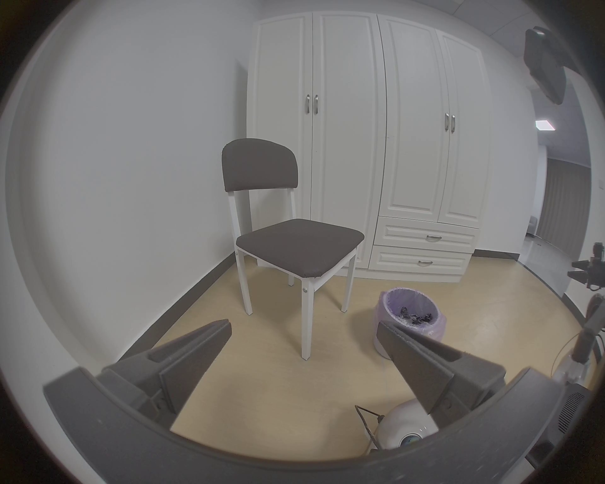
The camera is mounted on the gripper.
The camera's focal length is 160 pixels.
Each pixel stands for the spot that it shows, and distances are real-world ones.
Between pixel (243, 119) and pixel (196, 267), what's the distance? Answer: 1.182 meters
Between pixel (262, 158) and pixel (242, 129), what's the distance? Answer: 0.836 meters
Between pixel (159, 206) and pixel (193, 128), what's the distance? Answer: 0.465 meters
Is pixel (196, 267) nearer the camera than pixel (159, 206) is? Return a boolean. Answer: false
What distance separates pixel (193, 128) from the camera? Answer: 0.664 meters
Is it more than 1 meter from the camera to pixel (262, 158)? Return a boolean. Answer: false
